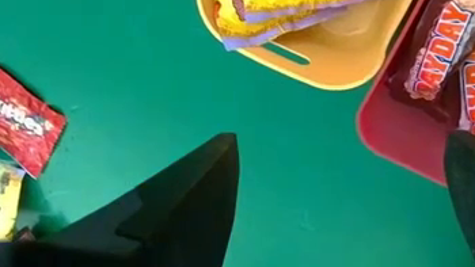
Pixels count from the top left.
The distance separating the red packet at pixel (4, 111) from the fingertips is 14.1 inches.
